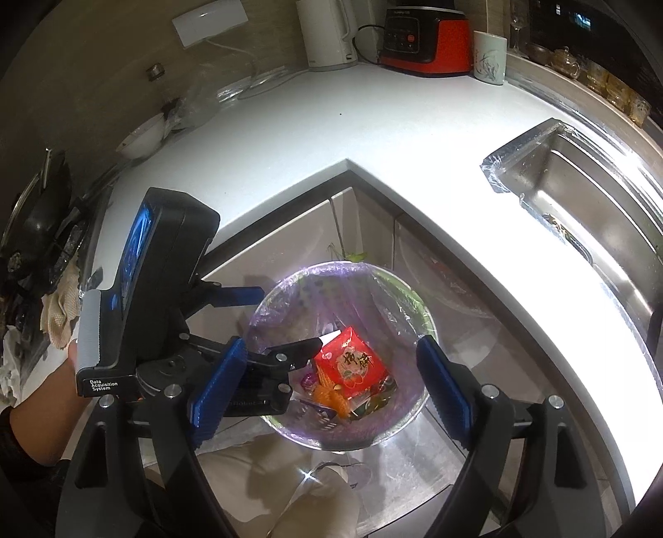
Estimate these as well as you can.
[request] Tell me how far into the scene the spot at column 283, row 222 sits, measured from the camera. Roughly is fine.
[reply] The distance between the lens and the spot at column 283, row 222 is 316 mm.
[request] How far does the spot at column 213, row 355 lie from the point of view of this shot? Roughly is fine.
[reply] The spot at column 213, row 355 is at a depth of 134 mm.
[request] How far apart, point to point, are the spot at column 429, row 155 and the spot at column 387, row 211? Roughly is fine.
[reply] The vector from the spot at column 429, row 155 to the spot at column 387, row 211 has a length of 87 mm.
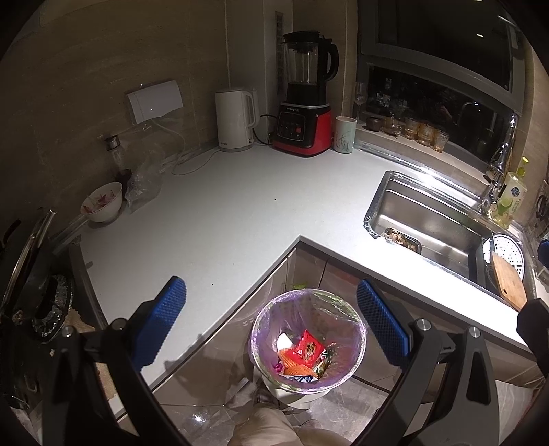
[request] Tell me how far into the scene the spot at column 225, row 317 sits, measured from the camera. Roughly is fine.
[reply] The distance between the lens and the spot at column 225, row 317 is 327 mm.
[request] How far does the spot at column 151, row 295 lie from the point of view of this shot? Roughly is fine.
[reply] The spot at column 151, row 295 is at a depth of 342 mm.
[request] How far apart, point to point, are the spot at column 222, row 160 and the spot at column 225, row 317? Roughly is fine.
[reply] The vector from the spot at column 222, row 160 to the spot at column 225, row 317 has a length of 586 mm.
